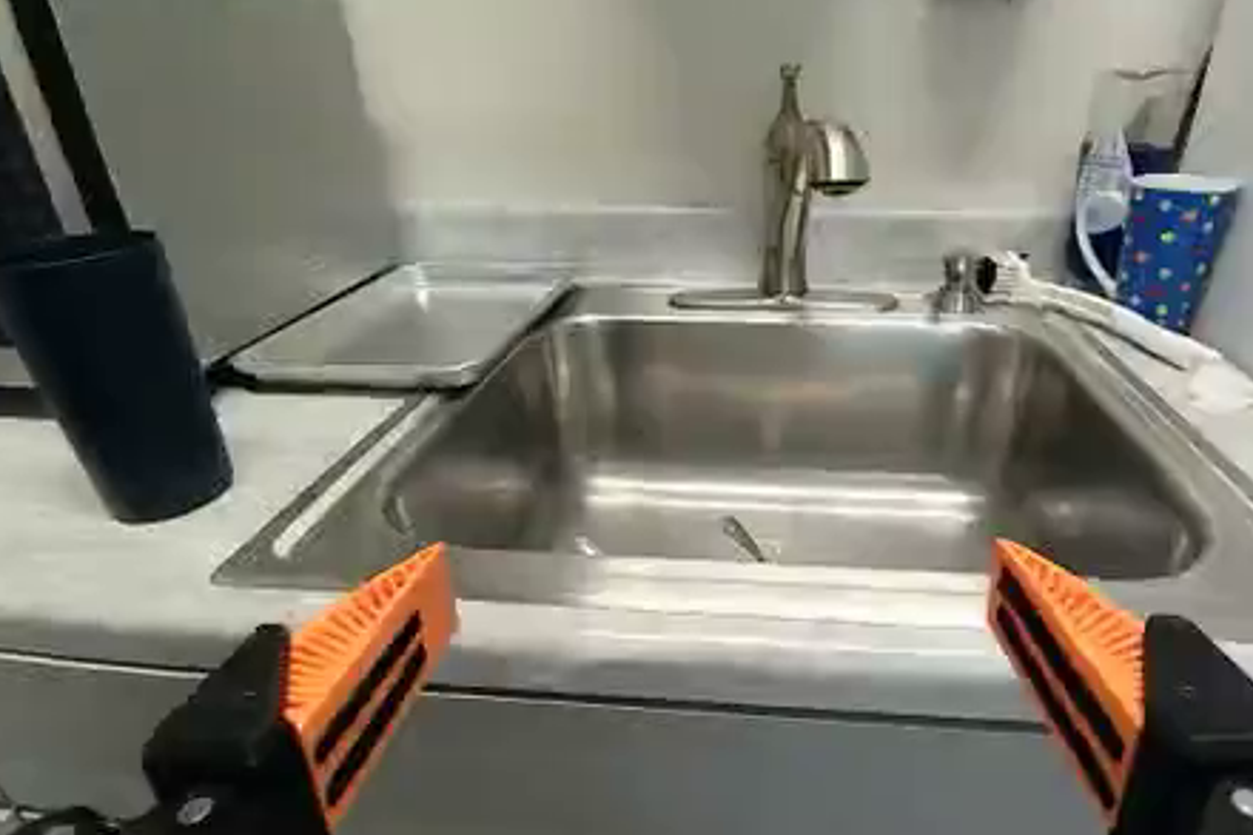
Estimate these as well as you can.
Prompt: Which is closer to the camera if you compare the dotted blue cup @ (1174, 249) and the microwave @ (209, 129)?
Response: microwave

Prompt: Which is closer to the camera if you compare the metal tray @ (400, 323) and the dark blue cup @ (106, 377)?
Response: dark blue cup

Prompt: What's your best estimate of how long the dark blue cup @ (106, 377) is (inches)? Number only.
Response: 7.2

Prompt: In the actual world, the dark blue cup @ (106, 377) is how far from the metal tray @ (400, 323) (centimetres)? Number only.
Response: 35.0

